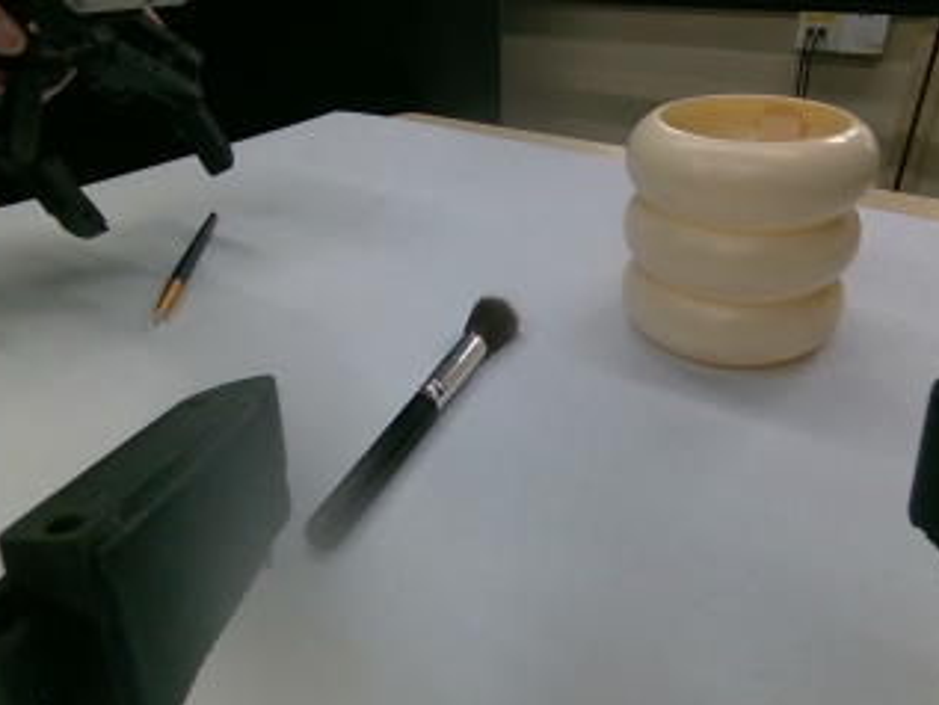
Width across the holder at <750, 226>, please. I'd say 0.096 m.
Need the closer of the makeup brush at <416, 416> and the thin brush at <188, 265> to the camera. The makeup brush.
